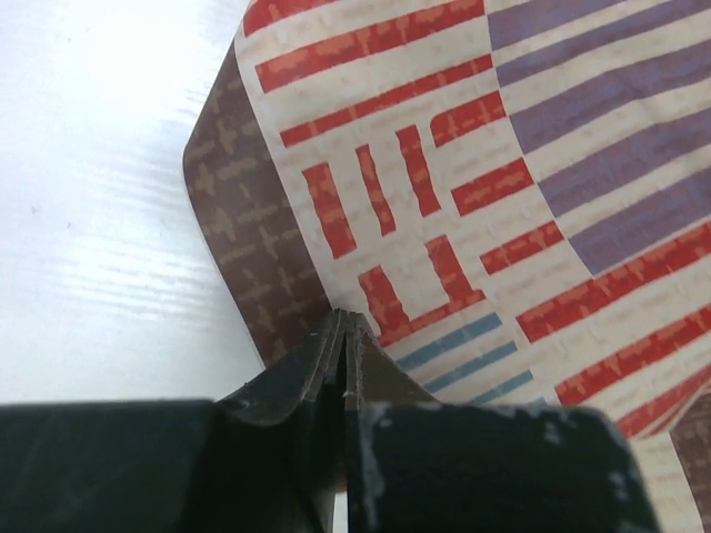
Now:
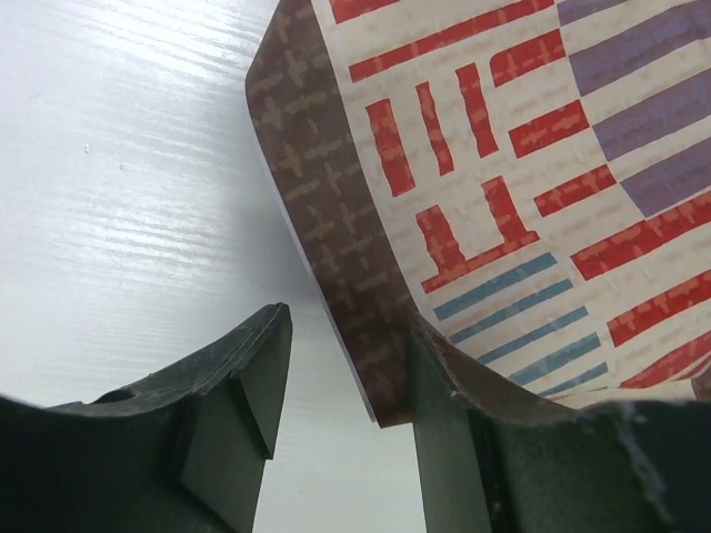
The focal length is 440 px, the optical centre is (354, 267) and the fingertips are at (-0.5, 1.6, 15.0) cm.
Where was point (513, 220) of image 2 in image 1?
[459, 279]
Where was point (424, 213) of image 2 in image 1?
[367, 274]
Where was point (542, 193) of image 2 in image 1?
[488, 251]
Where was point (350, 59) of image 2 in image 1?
[281, 125]
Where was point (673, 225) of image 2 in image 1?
[622, 283]
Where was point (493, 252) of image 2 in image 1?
[438, 312]
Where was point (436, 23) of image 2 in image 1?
[374, 87]
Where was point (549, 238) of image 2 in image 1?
[495, 297]
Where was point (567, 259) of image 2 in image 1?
[512, 320]
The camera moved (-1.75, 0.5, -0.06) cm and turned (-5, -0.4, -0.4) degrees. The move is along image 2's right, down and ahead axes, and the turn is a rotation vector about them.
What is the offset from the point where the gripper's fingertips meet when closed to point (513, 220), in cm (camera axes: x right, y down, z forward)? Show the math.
Same point in image 1: (459, 279)
Lens distortion: small
With the camera's turn undone = (459, 279) rotated by (5, 0.4, 0.4) degrees = (462, 241)
Disparity in x = 462 - 513 = -51 px
Pixels from centre = 462 - 354 = 108 px
Depth = (focal length × move right - pixels from centre × move ahead) / disparity = (440 × (-1.75) - 108 × (-0.06)) / (-51) = (-770 - (-6.48)) / (-51) = -763.52 / (-51) = 15.0 cm
Right of the camera = (x - centre x) × depth / focal length = (513 - 354) × 15.0 / 440 = 5.4 cm
Down from the camera = (y - centre y) × depth / focal length = (220 - 267) × 15.0 / 440 = -1.6 cm
Offset = (right, down, depth) - fingertips = (5.4, -1.6, 15.0) - (-0.5, 1.6, 15.0) = (5.9, -3.2, 0.0) cm
Between the fingers? no
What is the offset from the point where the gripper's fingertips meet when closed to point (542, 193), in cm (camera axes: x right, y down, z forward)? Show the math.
Same point in image 1: (488, 251)
Lens distortion: small
With the camera's turn undone = (488, 251) rotated by (5, 0.4, 0.4) degrees = (493, 213)
Disparity in x = 493 - 542 = -49 px
Pixels from centre = 493 - 354 = 139 px
Depth = (focal length × move right - pixels from centre × move ahead) / disparity = (440 × (-1.75) - 139 × (-0.06)) / (-49) = (-770 - (-8.34)) / (-49) = -761.66 / (-49) = 15.5 cm
Right of the camera = (x - centre x) × depth / focal length = (542 - 354) × 15.5 / 440 = 6.6 cm
Down from the camera = (y - centre y) × depth / focal length = (193 - 267) × 15.5 / 440 = -2.6 cm
Offset = (right, down, depth) - fingertips = (6.6, -2.6, 15.5) - (-0.5, 1.6, 15.0) = (7.1, -4.2, 0.5) cm
Between the fingers? no
